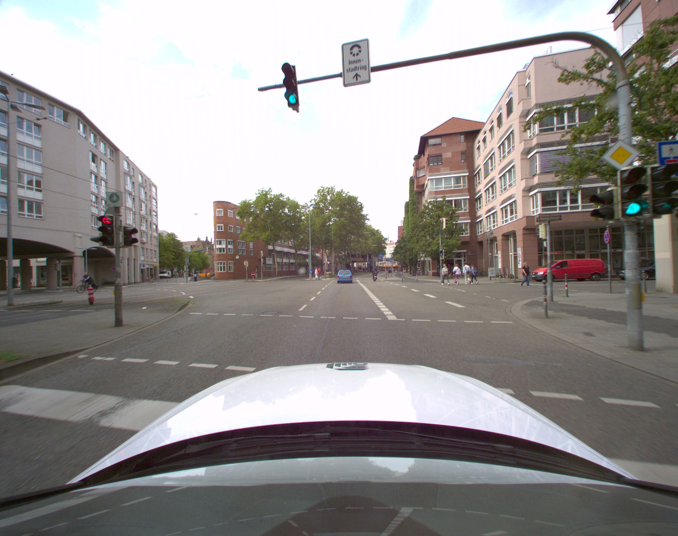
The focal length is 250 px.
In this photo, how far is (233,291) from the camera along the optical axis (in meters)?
17.7

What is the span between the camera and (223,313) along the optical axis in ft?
29.0

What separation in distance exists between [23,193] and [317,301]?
34.5 metres

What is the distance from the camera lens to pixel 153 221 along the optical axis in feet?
175

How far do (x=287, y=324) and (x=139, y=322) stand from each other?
14.7 feet

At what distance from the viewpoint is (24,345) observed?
5176 millimetres

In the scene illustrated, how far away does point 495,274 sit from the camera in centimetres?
3051

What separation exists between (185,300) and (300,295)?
547 centimetres

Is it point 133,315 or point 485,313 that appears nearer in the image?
point 485,313

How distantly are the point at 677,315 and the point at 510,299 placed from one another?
15.4ft

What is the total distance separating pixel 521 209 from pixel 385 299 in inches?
837

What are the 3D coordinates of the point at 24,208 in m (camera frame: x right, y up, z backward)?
(-33.12, 5.92, -26.29)

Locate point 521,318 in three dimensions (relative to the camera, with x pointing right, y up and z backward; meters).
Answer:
(5.02, -1.45, -7.17)

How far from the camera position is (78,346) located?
505 cm

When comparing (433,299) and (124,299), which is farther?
(124,299)

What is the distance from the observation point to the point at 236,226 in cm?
6025

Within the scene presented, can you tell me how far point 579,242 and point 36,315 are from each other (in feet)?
135

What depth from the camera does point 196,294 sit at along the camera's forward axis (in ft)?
55.3

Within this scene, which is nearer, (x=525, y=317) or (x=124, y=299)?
(x=525, y=317)

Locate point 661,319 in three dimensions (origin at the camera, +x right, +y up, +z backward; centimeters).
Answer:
(799, -132, -637)

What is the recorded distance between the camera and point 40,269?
4142cm

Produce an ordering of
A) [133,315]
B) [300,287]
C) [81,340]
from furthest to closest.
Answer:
[300,287]
[133,315]
[81,340]

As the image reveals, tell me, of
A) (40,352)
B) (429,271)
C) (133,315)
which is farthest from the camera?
(429,271)
